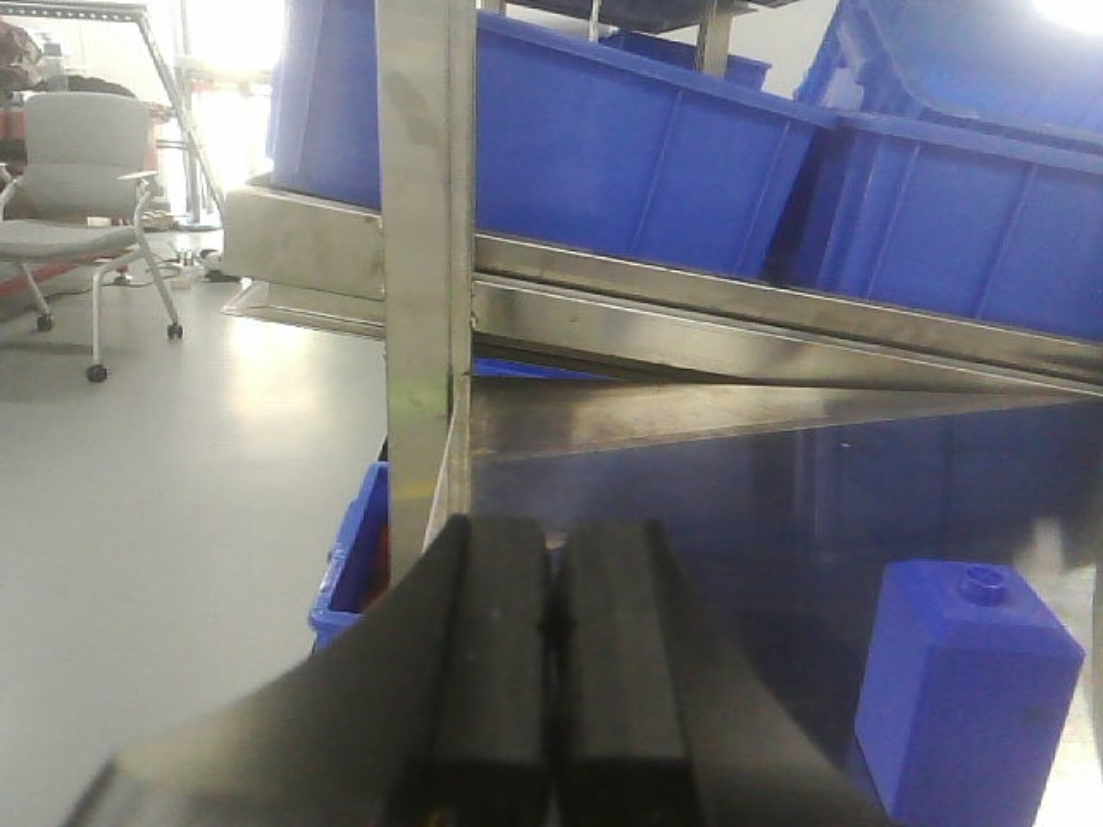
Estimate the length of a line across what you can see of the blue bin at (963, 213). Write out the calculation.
Actual span ~ 14.6 cm
Endpoints: (945, 312), (978, 134)
Span in the image = sqrt((978 - 945)**2 + (312 - 134)**2) = 181 px
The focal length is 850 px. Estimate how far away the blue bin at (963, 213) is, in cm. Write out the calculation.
Distance from the camera = focal length * actual span / span in the image = 850 * 14.6 / 181 = 68.6 cm
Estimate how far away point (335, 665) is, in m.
0.080
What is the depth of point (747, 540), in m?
0.434
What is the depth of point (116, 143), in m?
2.847
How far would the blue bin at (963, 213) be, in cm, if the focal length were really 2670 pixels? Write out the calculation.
Distance from the camera = focal length * actual span / span in the image = 2670 * 14.6 / 181 = 215.4 cm
